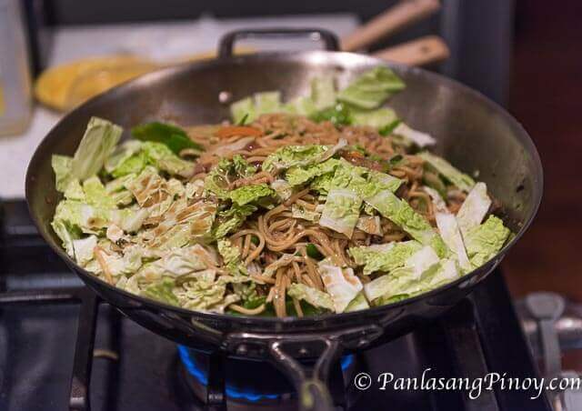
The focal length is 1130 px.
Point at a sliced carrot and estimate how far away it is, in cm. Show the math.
Position in the image: (237, 131)
Edge pixels: (215, 133), (261, 131)
Size in pixels = √((261 − 215)² + (133 − 131)²) = 46 px
True size ≈ 3.3 cm
Distance from the camera = focal length × true size ÷ size in pixels = 1130 × 3.3 ÷ 46 = 81.1 cm
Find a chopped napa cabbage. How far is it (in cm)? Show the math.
Position in the image: (388, 203)
Edge pixels: (341, 166), (446, 248)
Size in pixels = √((446 − 341)² + (248 − 166)²) = 133 px
True size ≈ 8.5 cm
Distance from the camera = focal length × true size ÷ size in pixels = 1130 × 8.5 ÷ 133 = 72.2 cm
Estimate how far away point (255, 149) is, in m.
0.768
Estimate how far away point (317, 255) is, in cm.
71.2
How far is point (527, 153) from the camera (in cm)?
74.3
